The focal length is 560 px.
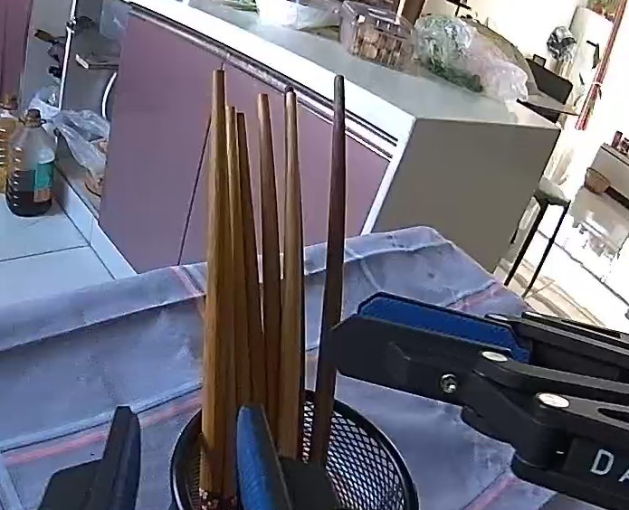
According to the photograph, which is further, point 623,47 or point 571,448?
point 623,47

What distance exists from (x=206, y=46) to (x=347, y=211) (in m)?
0.453

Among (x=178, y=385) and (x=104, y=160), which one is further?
(x=104, y=160)

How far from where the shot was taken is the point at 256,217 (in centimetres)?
20.1

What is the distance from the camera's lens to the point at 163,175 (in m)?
1.207

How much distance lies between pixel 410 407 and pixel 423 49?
3.088 ft

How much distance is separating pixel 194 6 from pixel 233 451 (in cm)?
101.5

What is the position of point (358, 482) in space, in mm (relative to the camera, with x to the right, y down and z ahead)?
(21, 89, 209)

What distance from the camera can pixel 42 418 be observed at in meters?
0.260

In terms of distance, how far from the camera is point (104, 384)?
0.962 feet

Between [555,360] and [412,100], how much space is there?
68.4cm

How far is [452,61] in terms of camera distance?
1103 millimetres

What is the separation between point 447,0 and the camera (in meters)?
4.427

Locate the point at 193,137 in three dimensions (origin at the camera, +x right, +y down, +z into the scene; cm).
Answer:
(-24.0, -24.0, 109.9)

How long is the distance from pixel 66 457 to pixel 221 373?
129 mm

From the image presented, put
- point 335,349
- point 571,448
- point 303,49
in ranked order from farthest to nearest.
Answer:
point 303,49, point 335,349, point 571,448

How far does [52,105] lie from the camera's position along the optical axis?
5.410 ft

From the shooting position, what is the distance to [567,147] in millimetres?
5155

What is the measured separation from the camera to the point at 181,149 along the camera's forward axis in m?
1.140

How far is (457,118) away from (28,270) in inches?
47.60

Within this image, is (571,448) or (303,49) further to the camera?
(303,49)

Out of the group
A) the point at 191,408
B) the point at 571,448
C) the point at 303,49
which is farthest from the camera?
the point at 303,49

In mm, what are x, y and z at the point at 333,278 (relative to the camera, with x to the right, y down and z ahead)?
(7, 9, 215)
